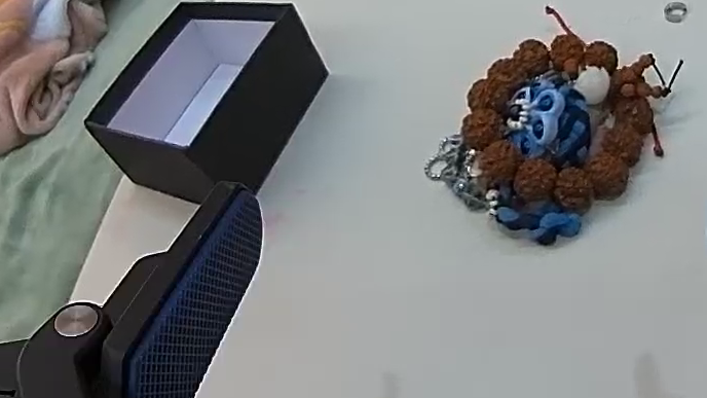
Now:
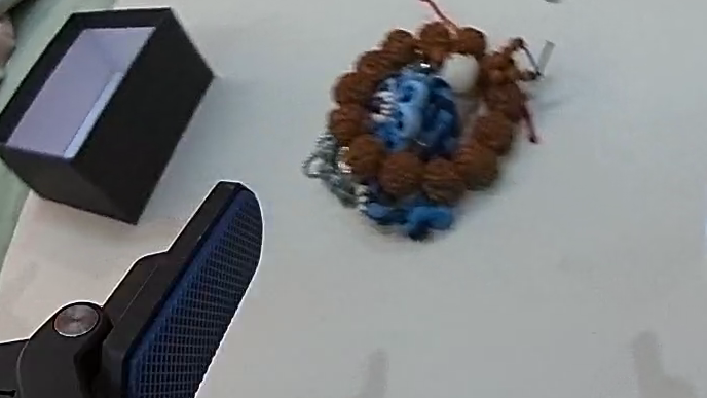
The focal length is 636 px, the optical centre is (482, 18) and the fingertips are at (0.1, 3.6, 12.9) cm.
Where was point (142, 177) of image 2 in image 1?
[253, 169]
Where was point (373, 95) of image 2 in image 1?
[509, 102]
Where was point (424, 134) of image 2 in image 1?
[559, 142]
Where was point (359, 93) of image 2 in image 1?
[494, 99]
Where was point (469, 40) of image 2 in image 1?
[600, 54]
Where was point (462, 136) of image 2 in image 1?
[593, 146]
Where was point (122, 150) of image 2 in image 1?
[236, 141]
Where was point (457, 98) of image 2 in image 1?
[591, 109]
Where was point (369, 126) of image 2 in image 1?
[506, 131]
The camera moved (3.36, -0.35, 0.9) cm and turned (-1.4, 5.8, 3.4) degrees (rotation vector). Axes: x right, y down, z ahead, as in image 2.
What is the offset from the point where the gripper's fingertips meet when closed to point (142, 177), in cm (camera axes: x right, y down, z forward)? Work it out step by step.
In image 1: (253, 169)
Lens distortion: too large to triangulate
Depth ≈ 31.0 cm
Right of the camera ≈ -19.0 cm
Down from the camera ≈ 8.8 cm
Offset = (right, down, depth) - fingertips = (-19.0, 8.8, 31.0) - (0.1, 3.6, 12.9) = (-19.1, 5.2, 18.1) cm
Would the fingertips close on that exact spot? no
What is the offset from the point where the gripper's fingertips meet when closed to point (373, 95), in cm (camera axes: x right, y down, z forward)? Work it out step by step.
In image 1: (509, 102)
Lens distortion: small
With the camera's turn undone = (509, 102) rotated by (1.4, -5.8, -3.4) degrees = (449, 86)
Parallax in x = 449 - 373 = 76 px
Pixels from centre = 449 - 482 = -33 px
Depth = (focal length × move right - pixels from centre × move ahead) / parallax = (636 × 3.36 - (-33) × 0.9) / 76 = (2136.96 - (-29.7)) / 76 = 2166.66 / 76 = 28.5 cm
Right of the camera = (x - centre x) × depth / focal length = (373 - 482) × 28.5 / 636 = -4.9 cm
Down from the camera = (y - centre y) × depth / focal length = (95 - 18) × 28.5 / 636 = 3.5 cm
Offset = (right, down, depth) - fingertips = (-4.9, 3.5, 28.5) - (0.1, 3.6, 12.9) = (-5.0, -0.1, 15.6) cm
Would the fingertips close on that exact spot? no
